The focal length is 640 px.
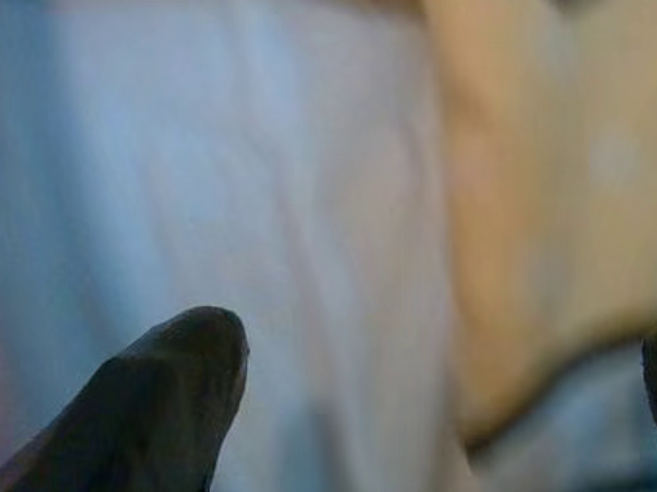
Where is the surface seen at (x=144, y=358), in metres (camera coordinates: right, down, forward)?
(-0.023, 0.014, 0.081)

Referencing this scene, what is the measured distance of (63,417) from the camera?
73 mm

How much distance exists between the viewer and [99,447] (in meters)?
0.065

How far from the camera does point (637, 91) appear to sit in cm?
13.8

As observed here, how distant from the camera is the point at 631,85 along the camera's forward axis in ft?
0.455

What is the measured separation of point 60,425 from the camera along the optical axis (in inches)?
2.80

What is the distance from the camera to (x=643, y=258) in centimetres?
13.1

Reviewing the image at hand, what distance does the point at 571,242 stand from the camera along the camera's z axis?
0.135 m

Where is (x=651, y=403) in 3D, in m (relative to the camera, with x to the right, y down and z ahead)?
(0.053, 0.026, 0.097)

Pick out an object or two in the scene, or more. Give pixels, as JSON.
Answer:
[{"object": "pale sheet", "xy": [249, 194]}]

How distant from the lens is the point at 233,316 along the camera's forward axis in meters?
0.116
